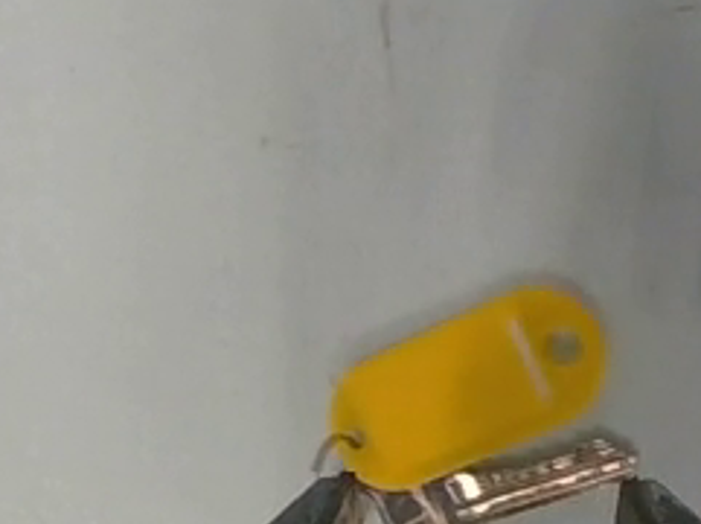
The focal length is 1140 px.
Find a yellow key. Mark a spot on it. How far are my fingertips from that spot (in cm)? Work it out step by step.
Where the fingertips would meet: pixel (486, 503), depth: about 14.9 cm
Yellow key: pixel (513, 368), depth: about 17.8 cm
Forward = object depth - fingertip depth = 17.8 - 14.9 = 2.9 cm
Right of the fingertips: about 0.4 cm
Down from the fingertips: about -1.8 cm
Straight-line distance = sqrt(forward^2 + right^2 + down^2) = sqrt(2.9^2 + 0.4^2 + (-1.8)^2) = 3.4 cm
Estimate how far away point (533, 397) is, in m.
0.178
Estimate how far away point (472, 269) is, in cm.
18.1
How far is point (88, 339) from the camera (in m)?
0.208
